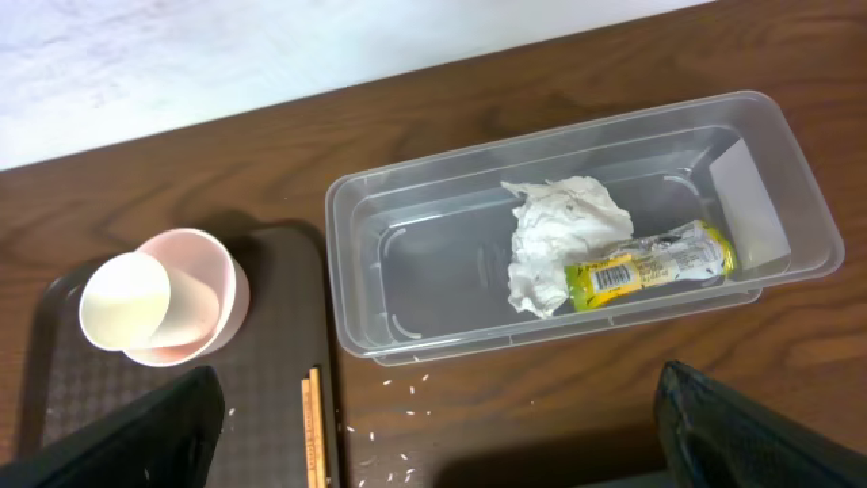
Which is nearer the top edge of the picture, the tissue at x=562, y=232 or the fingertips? The tissue at x=562, y=232.
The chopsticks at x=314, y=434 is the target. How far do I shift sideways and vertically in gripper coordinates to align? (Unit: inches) Left: 3.8 in and down: 9.0 in.
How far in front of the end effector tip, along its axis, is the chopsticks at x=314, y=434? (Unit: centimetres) About 19.4 cm.
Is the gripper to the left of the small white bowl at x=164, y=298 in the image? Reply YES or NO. NO.
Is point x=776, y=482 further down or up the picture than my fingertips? Down.
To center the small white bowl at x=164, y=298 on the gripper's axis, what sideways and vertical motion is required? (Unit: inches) Left: 8.0 in and down: 4.2 in.
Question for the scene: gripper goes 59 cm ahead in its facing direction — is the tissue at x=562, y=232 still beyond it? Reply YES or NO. NO.
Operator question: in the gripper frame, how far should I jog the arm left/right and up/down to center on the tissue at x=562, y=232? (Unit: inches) Right: 4.3 in and down: 2.9 in.
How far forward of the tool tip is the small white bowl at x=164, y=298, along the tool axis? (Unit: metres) About 0.211 m.
